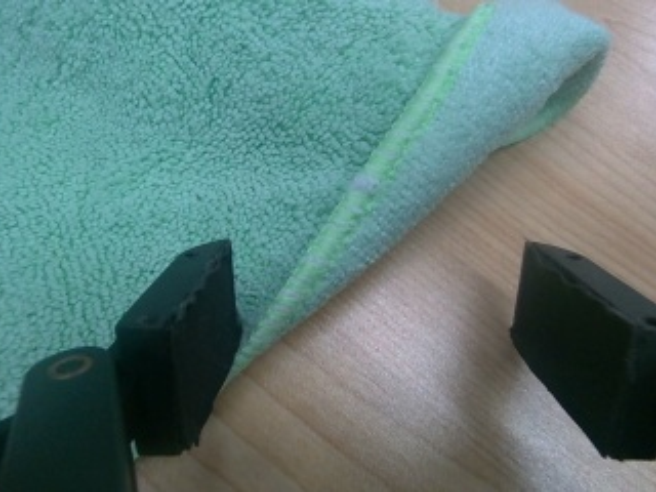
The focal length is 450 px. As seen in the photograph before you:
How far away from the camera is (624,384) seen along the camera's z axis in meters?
0.063

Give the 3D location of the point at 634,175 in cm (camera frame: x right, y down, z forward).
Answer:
(8.8, -2.0, 12.5)

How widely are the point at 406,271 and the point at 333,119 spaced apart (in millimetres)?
42

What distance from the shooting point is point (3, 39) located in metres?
0.120

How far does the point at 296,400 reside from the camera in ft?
0.332

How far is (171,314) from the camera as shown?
65 mm

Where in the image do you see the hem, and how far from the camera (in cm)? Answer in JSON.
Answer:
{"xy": [355, 232], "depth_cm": 8.9}

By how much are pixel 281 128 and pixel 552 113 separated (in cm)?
8.1

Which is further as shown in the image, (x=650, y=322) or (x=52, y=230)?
(x=52, y=230)

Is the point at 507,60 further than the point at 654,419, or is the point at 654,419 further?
the point at 507,60

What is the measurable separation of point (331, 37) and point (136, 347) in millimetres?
86

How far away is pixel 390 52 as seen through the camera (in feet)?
0.354

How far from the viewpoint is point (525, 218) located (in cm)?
12.0

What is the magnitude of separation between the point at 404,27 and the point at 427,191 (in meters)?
0.046

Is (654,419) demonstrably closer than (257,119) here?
Yes

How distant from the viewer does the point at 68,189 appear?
4.05 inches

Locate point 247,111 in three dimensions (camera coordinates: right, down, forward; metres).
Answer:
(-0.019, -0.032, 0.108)

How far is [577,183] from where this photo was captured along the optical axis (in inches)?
4.88
